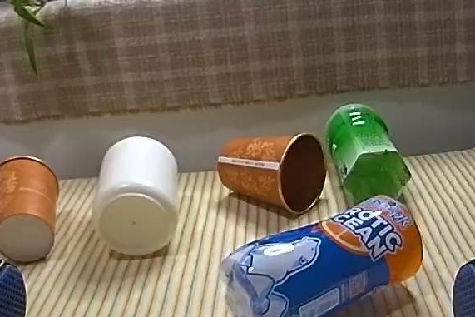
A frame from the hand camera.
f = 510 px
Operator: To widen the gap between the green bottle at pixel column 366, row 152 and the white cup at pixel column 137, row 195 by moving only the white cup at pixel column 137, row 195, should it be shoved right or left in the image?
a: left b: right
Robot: a
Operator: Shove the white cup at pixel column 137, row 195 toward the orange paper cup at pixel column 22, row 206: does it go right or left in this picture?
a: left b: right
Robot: a
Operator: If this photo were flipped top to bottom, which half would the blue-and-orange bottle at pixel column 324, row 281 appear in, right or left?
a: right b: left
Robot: a
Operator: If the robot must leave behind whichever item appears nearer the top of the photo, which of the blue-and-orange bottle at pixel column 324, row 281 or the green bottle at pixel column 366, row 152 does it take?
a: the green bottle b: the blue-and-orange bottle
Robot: b
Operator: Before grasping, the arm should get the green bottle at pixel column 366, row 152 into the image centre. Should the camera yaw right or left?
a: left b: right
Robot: b
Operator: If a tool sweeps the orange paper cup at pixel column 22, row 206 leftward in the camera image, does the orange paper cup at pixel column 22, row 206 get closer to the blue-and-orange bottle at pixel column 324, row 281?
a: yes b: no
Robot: b
